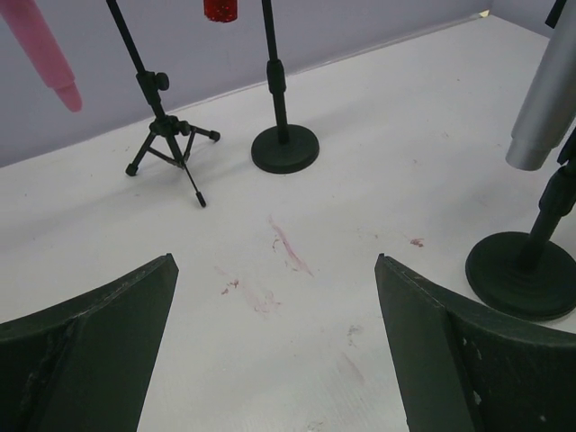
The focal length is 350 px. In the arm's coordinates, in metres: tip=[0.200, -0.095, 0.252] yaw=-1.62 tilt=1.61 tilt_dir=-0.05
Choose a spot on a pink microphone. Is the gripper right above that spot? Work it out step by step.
Pink microphone: pixel (40, 49)
Spot straight below the gripper: (310, 411)
Gap right in the image: about -0.251 m
Gap up in the image: about 0.281 m
Image right, in the arm's axes = (cos(yaw), sin(yaw)) = (cos(-1.62), sin(-1.62)) = (-0.049, -0.999)
Image up, in the arm's axes = (-sin(yaw), cos(yaw)) = (0.999, -0.049)
Move = gap right * image right + gap up * image up = -0.251 * (-0.049, -0.999) + 0.281 * (0.999, -0.049) = (0.293, 0.237) m
Target = tip + move = (0.200, -0.095) + (0.293, 0.237) = (0.493, 0.142) m
Length of the move = sqrt(0.293^2 + 0.237^2) = 0.377 m
Lined up (within 0.02 m)? 0.377 >= 0.02, so no
